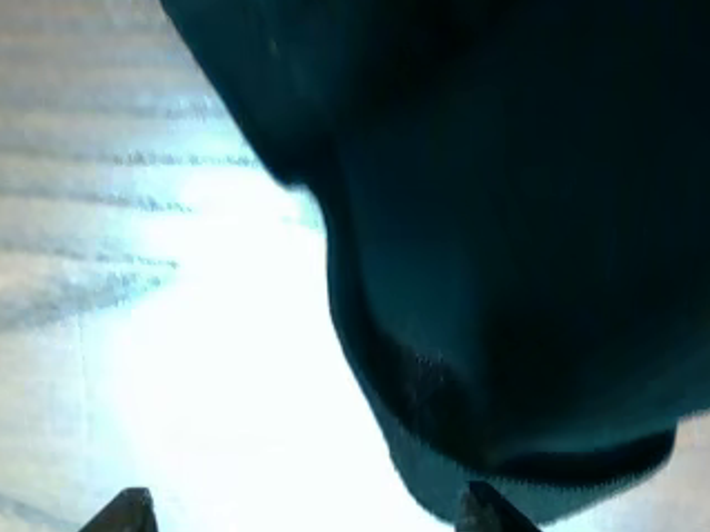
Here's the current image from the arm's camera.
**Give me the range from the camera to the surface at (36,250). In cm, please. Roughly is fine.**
14 cm

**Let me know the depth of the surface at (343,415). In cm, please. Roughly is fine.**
15 cm

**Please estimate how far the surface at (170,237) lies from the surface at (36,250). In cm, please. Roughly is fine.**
3 cm

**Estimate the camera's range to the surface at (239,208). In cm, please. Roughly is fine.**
13 cm

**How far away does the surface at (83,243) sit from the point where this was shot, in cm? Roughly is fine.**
14 cm

